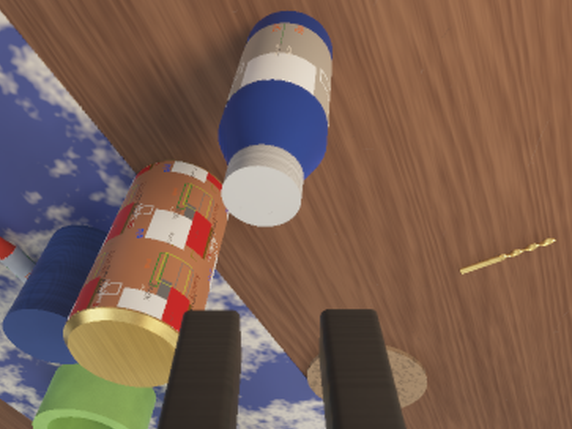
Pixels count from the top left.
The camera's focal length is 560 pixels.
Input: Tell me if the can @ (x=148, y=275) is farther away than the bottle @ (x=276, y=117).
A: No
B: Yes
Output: B
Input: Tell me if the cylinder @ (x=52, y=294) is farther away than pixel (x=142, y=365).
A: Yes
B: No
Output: A
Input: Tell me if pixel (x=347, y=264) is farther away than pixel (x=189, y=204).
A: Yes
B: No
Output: A
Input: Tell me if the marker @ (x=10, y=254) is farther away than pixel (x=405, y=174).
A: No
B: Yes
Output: B
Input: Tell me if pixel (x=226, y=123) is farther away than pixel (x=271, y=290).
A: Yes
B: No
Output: B
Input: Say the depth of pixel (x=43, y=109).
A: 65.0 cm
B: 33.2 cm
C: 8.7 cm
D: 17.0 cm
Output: B
